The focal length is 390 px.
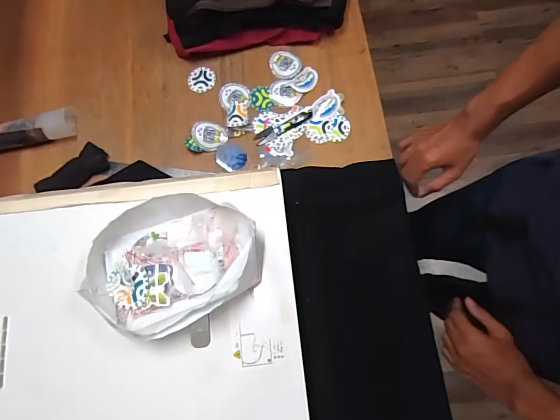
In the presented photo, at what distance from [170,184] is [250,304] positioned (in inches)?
7.71

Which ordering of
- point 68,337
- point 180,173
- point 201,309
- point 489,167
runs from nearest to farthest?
point 201,309
point 68,337
point 180,173
point 489,167

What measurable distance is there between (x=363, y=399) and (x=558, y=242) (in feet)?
1.300

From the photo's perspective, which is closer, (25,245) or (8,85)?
(25,245)

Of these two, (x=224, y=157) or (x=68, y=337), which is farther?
(x=224, y=157)

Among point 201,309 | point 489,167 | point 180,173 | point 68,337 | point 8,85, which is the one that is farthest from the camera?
point 489,167

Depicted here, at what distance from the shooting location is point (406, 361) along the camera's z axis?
0.673m

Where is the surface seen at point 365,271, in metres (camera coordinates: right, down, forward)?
(0.169, 0.122, 0.750)

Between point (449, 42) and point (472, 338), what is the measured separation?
1.515 metres

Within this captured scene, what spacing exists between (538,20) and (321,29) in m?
1.511

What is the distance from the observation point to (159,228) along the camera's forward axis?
1.684ft

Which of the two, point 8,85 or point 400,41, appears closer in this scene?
point 8,85

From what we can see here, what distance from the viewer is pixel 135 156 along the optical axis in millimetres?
726

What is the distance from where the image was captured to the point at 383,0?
5.531 ft

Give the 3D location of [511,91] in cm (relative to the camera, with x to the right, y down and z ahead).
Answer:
(30.8, -15.7, 49.7)

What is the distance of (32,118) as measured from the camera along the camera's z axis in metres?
0.710

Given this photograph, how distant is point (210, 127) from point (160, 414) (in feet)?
1.542

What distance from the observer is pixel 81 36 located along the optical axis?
0.827m

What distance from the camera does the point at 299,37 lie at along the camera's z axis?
754 millimetres

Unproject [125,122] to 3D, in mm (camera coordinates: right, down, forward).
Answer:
(-294, -168, 753)

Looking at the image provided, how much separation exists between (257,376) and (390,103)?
4.427ft

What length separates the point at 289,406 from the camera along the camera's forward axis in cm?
45.0

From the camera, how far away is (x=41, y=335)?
0.492 metres
